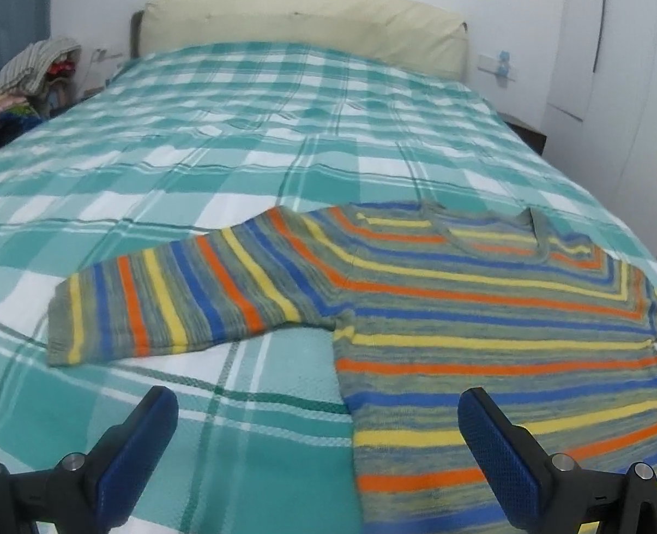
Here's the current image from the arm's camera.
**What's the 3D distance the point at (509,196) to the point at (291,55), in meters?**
1.195 meters

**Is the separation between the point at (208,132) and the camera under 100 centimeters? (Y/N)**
Y

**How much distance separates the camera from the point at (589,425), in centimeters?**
18.0 centimeters

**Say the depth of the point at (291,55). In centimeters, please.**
124.9 centimeters

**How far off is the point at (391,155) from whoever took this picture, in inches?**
21.7 inches

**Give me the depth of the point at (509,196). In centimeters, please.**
48.2 centimeters

